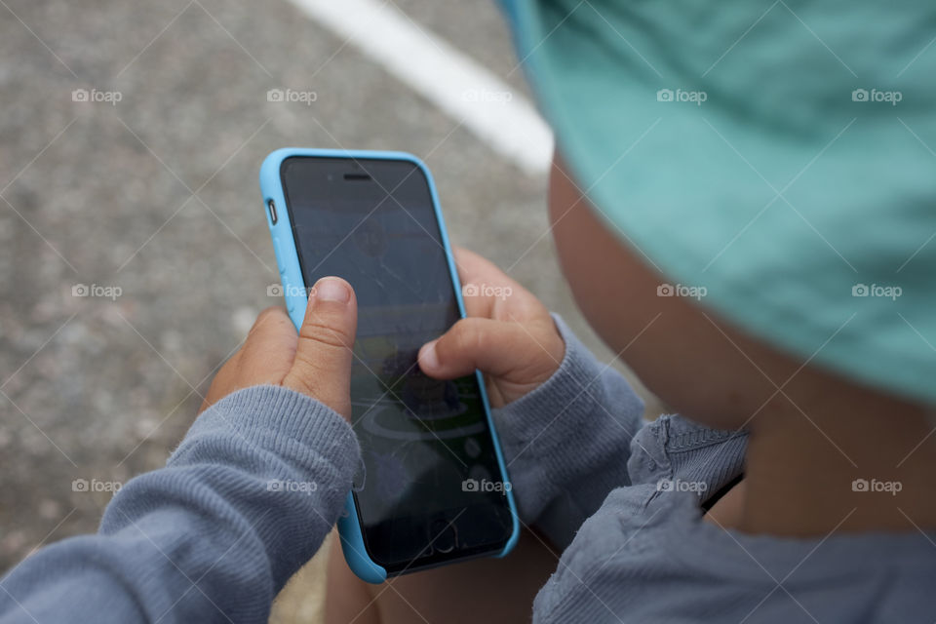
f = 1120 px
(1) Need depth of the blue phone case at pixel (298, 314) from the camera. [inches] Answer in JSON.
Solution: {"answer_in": 13.4}
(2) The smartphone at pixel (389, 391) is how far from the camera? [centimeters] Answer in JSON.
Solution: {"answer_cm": 35.0}
